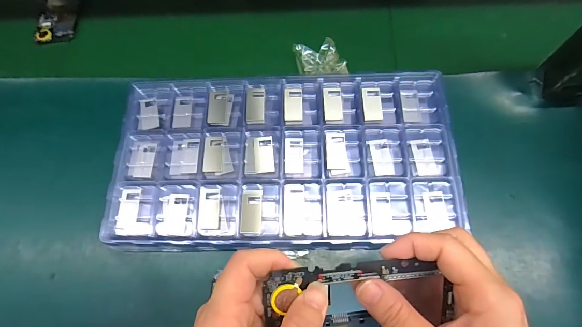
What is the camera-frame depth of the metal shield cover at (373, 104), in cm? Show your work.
Edges: (370, 87), (373, 121)
True size parallel to the image plane ≈ 4.1 cm
Apparent size = √((373 − 370)² + (121 − 87)²) = 34 px
Focal length ≈ 310 px
Distance from the camera = focal length × true size / apparent size = 310 × 4.1 / 34 = 37.4 cm
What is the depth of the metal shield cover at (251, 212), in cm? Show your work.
Edges: (252, 190), (250, 234)
True size parallel to the image plane ≈ 4.8 cm
Apparent size = √((252 − 250)² + (234 − 190)²) = 44 px
Distance from the camera = focal length × true size / apparent size = 310 × 4.8 / 44 = 33.8 cm
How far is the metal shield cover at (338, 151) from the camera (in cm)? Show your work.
Edges: (336, 132), (337, 170)
True size parallel to the image plane ≈ 4.4 cm
Apparent size = √((337 − 336)² + (170 − 132)²) = 38 px
Distance from the camera = focal length × true size / apparent size = 310 × 4.4 / 38 = 35.9 cm
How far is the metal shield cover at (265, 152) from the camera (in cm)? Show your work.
Edges: (262, 136), (265, 173)
True size parallel to the image plane ≈ 4.3 cm
Apparent size = √((265 − 262)² + (173 − 136)²) = 37 px
Distance from the camera = focal length × true size / apparent size = 310 × 4.3 / 37 = 36.0 cm
